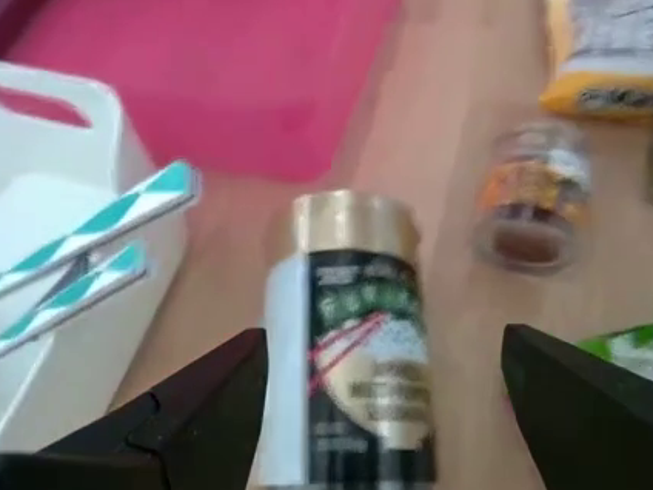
<question>How much depth separates the spice jar located at x=359, y=319 from the spot at x=31, y=185 (inches)?</question>
<answer>4.8</answer>
<question>Please compute the straight-line distance between the spice jar located at x=359, y=319 and the spot at x=39, y=40. I need it in inches.</question>
<answer>12.2</answer>
<question>Which is closest to the camera between the spot at x=633, y=211 and the spot at x=39, y=40?</question>
<answer>spot at x=633, y=211</answer>
